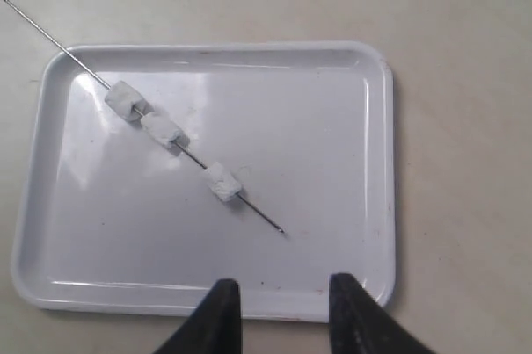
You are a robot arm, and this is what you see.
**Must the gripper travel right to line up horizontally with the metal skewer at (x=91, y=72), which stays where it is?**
nope

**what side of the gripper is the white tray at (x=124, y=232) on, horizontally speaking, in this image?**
left

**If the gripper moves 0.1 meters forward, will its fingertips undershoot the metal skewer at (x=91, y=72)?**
yep

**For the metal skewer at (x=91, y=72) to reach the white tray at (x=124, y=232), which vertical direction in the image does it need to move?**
down

